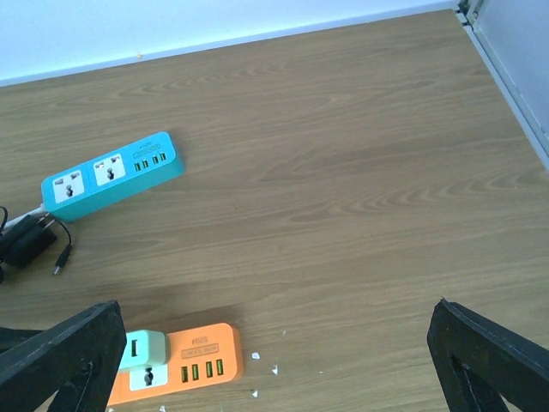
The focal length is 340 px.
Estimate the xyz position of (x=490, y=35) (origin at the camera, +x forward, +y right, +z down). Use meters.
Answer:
(0.503, 0.325, -0.260)

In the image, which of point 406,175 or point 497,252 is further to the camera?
point 406,175

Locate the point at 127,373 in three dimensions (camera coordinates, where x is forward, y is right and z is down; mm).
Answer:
(293, -131, 146)

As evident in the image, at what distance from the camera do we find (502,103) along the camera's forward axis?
418mm

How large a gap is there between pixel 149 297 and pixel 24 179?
0.246 metres

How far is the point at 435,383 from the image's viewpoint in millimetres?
297

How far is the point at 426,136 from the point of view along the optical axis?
16.00 inches

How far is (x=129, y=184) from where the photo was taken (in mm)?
389

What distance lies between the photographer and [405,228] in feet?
1.180

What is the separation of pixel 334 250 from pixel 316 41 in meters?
0.319

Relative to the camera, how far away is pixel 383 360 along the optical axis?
1.011 ft

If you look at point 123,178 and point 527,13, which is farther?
point 527,13

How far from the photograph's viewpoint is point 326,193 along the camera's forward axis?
385mm

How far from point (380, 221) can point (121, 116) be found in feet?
1.217

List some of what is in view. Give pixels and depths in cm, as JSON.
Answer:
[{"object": "strip", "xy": [202, 352], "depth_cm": 29.5}, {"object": "black adapter", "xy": [30, 240], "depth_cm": 36.5}]

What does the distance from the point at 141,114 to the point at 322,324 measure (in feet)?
1.181

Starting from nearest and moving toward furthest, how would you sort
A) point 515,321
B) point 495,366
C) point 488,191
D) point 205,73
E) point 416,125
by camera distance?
point 495,366 < point 515,321 < point 488,191 < point 416,125 < point 205,73

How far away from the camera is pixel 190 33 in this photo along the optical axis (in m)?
0.514
